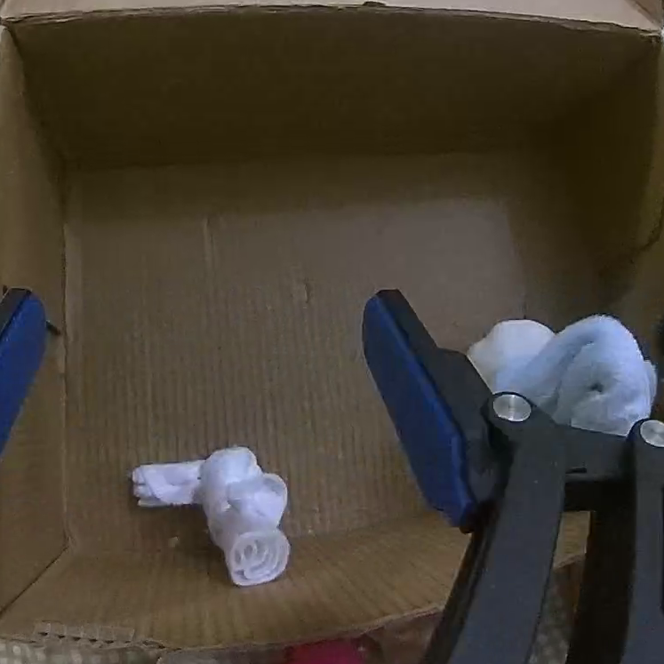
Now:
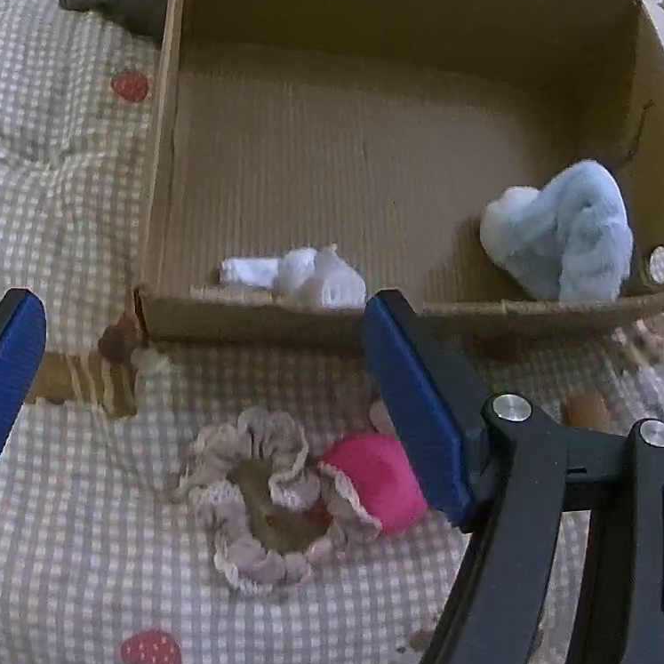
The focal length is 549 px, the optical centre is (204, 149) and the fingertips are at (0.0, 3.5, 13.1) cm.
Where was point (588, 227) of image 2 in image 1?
[596, 423]
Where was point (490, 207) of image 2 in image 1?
[474, 349]
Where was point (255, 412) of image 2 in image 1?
[172, 660]
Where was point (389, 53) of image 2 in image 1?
[332, 149]
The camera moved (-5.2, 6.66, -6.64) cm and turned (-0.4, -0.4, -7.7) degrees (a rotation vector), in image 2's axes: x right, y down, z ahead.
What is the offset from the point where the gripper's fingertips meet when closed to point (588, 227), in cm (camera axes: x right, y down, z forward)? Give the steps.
Same point in image 1: (596, 423)
Lens distortion: too large to triangulate
Estimated depth ~ 19.1 cm
Right of the camera ~ 16.4 cm
Down from the camera ~ 3.3 cm
From the fingertips = (right, down, depth) - fingertips = (16.4, 3.3, 19.1) - (0.0, 3.5, 13.1) = (16.4, -0.2, 6.0) cm
Between the fingers? no
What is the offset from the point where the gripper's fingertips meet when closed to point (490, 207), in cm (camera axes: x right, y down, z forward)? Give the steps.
Same point in image 1: (474, 349)
Lens distortion: too large to triangulate
Estimated depth ~ 26.6 cm
Right of the camera ~ 15.4 cm
Down from the camera ~ 3.1 cm
From the fingertips = (right, down, depth) - fingertips = (15.4, 3.1, 26.6) - (0.0, 3.5, 13.1) = (15.4, -0.4, 13.5) cm
Between the fingers? no
